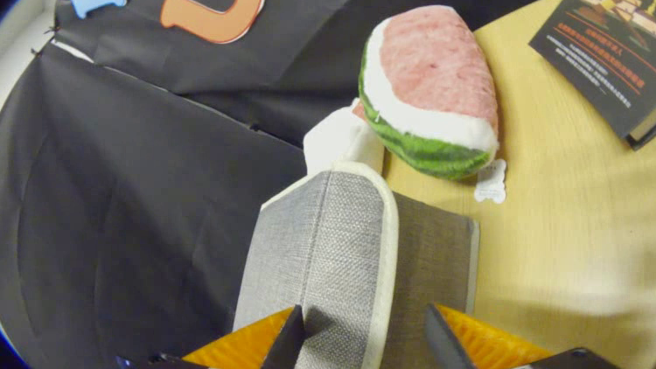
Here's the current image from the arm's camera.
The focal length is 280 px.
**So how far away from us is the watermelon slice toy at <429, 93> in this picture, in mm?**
238 millimeters.

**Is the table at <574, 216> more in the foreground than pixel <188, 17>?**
Yes.

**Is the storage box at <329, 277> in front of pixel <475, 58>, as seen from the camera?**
Yes.

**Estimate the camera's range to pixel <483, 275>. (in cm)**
23.5 centimeters.

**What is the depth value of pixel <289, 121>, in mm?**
935 millimeters.

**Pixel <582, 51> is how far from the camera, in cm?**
15.0 centimeters.

